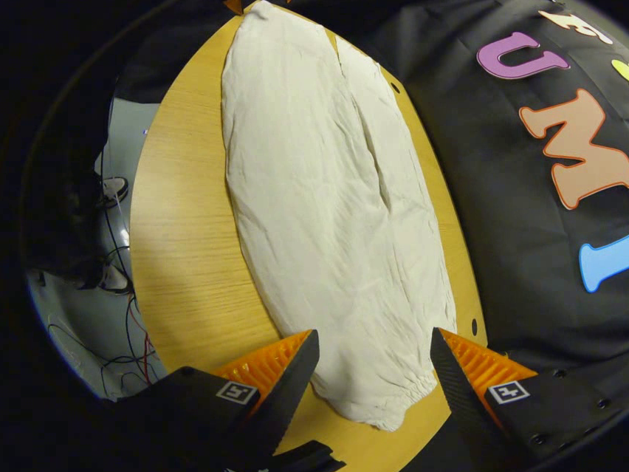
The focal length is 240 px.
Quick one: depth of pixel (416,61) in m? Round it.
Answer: 0.66 metres.
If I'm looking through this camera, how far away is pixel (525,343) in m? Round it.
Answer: 0.48 metres.
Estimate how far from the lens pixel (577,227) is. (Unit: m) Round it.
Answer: 0.34 metres.
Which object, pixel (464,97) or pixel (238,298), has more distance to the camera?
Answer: Pixel (464,97).
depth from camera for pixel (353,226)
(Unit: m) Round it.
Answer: 0.24 metres.
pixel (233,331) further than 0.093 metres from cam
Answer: Yep.
